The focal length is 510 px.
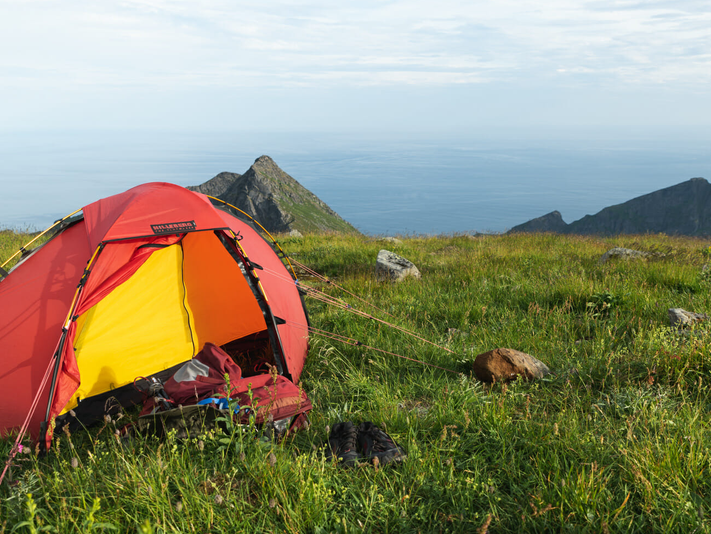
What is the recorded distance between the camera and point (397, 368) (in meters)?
5.99

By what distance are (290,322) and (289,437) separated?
211cm

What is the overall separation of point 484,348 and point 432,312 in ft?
5.52

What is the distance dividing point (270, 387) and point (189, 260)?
2824mm

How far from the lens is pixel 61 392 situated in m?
4.99

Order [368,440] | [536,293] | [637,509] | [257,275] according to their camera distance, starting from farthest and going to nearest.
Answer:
[536,293] → [257,275] → [368,440] → [637,509]

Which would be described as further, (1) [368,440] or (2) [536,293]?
(2) [536,293]

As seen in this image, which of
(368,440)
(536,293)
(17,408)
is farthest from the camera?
(536,293)

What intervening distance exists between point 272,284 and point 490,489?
3784mm

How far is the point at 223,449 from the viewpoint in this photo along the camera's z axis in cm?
372

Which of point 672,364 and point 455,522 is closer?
point 455,522

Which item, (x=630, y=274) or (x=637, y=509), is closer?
(x=637, y=509)

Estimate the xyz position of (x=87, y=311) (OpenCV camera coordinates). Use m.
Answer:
(-2.93, 0.48, 5.55)

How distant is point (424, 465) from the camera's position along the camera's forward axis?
12.3 ft

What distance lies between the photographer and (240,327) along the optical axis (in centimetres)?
694

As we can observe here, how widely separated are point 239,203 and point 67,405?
54154 mm

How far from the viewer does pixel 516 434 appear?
4108mm

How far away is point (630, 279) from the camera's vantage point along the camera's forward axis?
28.2ft

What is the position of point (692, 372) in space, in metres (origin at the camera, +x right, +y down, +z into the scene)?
(3.18, 0.99, 4.94)

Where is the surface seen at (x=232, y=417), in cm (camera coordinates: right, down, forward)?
(-93, 113, 388)

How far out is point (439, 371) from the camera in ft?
18.8

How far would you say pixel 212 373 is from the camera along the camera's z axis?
5549mm

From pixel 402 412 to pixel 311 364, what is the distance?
6.48ft
